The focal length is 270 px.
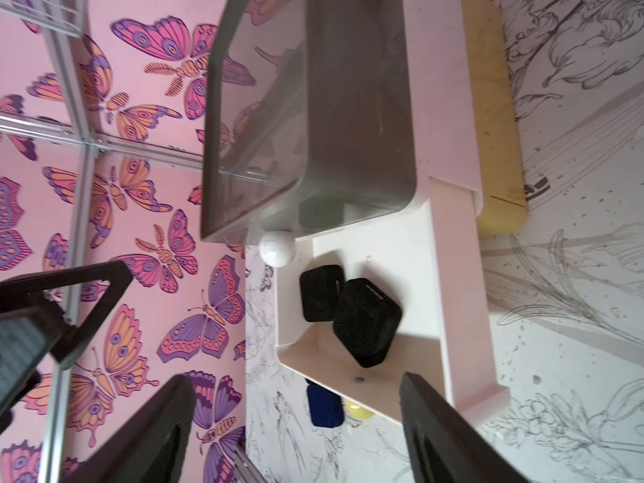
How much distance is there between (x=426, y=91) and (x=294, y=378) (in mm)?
481

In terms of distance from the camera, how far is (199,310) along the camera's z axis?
725 millimetres

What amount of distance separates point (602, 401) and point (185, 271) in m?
0.765

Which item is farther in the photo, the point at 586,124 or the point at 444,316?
the point at 586,124

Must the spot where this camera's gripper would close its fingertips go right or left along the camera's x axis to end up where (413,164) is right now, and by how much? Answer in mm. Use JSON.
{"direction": "right", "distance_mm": 57}

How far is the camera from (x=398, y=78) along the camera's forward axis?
151 mm

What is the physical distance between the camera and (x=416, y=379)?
9.2 cm

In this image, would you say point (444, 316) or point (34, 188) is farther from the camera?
point (34, 188)

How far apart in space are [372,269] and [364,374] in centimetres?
8.6

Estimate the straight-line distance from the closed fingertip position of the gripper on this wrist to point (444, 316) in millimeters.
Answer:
94

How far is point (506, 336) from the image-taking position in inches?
9.71

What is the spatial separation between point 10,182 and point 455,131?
849 millimetres

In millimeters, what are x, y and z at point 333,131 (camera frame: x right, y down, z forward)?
(5, -45, 118)

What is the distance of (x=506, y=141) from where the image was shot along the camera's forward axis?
229mm

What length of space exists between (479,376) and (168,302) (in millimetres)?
718

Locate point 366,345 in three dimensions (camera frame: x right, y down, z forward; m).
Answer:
(0.036, 0.082, 0.236)

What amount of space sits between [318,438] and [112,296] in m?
0.388

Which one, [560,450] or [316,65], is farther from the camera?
[560,450]

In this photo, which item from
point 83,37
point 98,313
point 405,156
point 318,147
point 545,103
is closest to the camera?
point 318,147

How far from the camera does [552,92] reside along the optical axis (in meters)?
0.230

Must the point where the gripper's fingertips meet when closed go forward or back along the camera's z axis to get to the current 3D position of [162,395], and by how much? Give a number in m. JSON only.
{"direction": "back", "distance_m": 0.017}

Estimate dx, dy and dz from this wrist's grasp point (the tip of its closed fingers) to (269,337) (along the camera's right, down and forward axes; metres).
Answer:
(-0.112, 0.151, 0.505)

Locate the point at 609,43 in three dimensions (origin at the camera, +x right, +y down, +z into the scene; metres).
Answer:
(0.198, -0.128, 0.207)

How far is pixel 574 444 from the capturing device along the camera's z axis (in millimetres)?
212

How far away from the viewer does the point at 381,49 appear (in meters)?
0.144

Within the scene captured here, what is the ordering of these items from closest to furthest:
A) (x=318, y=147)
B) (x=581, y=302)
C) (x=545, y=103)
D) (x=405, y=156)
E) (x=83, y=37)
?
1. (x=318, y=147)
2. (x=405, y=156)
3. (x=581, y=302)
4. (x=545, y=103)
5. (x=83, y=37)

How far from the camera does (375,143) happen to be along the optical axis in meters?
0.133
